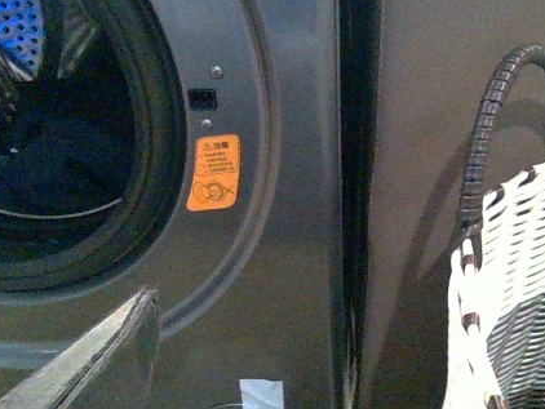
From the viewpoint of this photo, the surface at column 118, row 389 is 8.7 cm away.
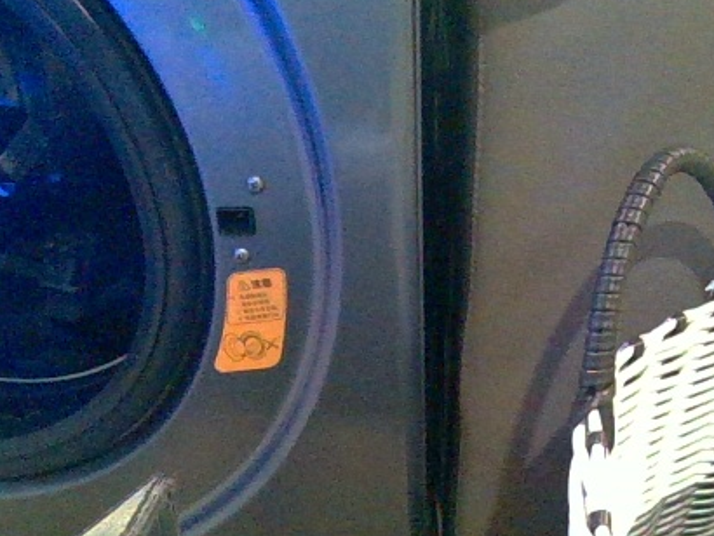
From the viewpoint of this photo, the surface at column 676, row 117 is 31.0 cm away.
